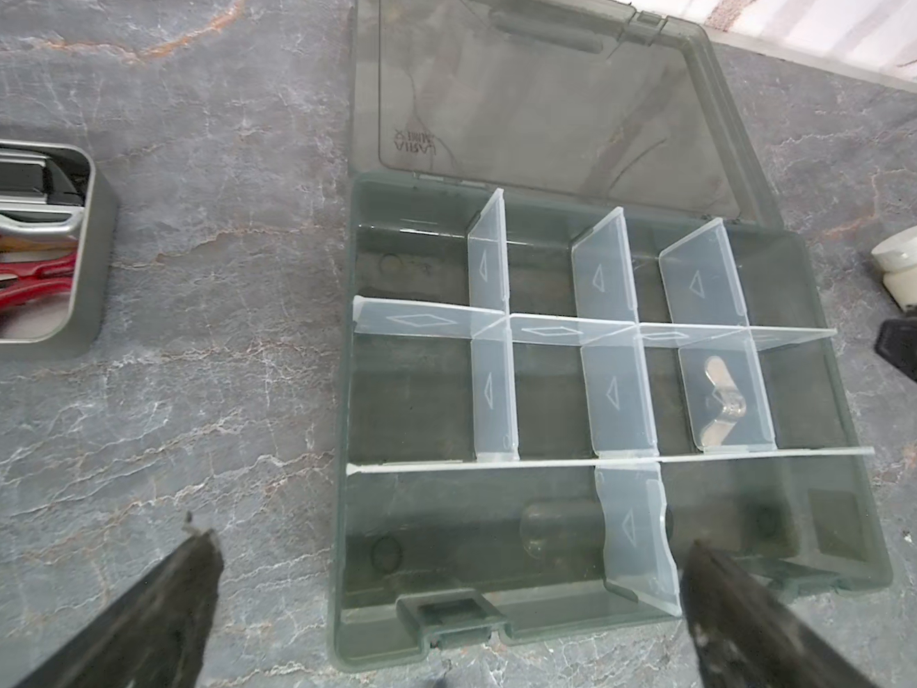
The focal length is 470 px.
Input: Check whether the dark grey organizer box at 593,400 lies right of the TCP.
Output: Yes
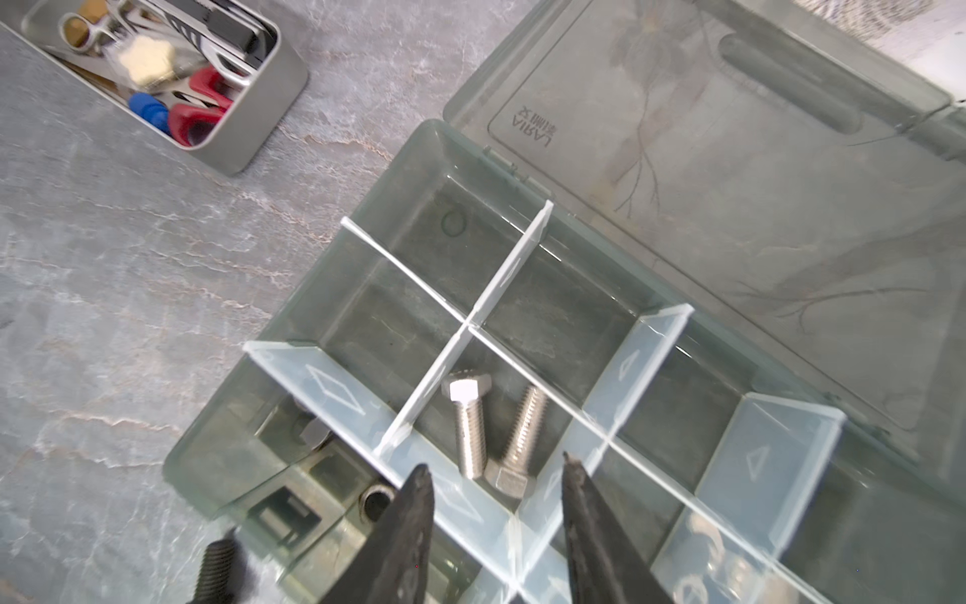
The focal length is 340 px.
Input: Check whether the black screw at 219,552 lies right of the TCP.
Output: No
